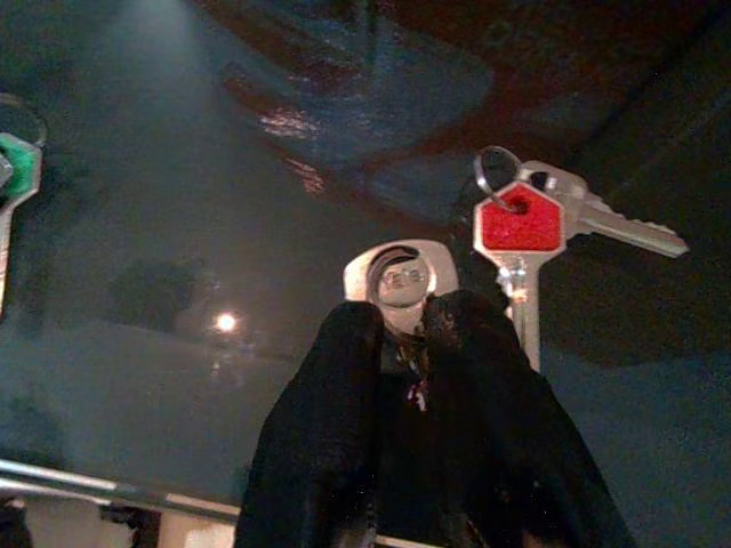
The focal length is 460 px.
deeper object, point x=388, y=214 vs the silver key near x=400, y=277 = point x=388, y=214
estimated depth of the red-headed key near x=524, y=223 (cm) = 10.9
lens-to-point x=25, y=246 distance (cm) = 12.3
estimated depth of point x=471, y=243 (cm) = 11.0
point x=388, y=214 to the red-headed key near x=524, y=223 dist (cm) = 4.0
further back: point x=481, y=209 or point x=372, y=143 = point x=372, y=143
